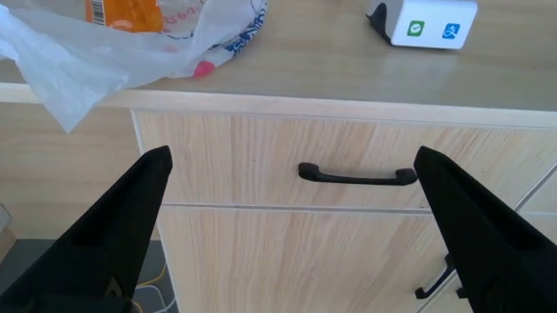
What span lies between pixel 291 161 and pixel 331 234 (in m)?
0.141

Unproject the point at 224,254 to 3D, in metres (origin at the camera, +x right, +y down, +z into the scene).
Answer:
(-0.075, 0.137, 0.435)

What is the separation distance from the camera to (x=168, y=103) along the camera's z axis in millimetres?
273

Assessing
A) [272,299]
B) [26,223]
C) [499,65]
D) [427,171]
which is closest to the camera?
[427,171]

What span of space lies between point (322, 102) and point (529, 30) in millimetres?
453

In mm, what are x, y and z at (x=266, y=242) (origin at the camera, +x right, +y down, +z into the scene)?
(-15, 115, 420)

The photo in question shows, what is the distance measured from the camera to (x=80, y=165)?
0.917 m

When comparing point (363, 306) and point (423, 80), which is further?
point (363, 306)

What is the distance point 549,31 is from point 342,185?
46.1 cm

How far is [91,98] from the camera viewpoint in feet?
0.699

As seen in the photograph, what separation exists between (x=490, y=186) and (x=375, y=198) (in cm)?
13.4

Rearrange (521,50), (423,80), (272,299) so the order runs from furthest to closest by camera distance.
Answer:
(272,299) > (521,50) > (423,80)

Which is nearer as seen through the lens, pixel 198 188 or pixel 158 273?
pixel 198 188

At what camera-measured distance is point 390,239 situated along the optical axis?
0.429m

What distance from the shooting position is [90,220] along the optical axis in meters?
0.084

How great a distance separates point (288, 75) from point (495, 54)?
29.3 cm

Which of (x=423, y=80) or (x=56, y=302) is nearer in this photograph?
(x=56, y=302)

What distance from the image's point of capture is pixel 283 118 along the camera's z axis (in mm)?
296

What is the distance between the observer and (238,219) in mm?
387

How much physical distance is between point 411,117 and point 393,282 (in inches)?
12.88

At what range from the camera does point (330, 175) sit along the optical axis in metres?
0.326

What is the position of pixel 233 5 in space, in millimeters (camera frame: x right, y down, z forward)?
(-45, -154, 331)

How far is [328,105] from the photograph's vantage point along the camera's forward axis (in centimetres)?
28.4
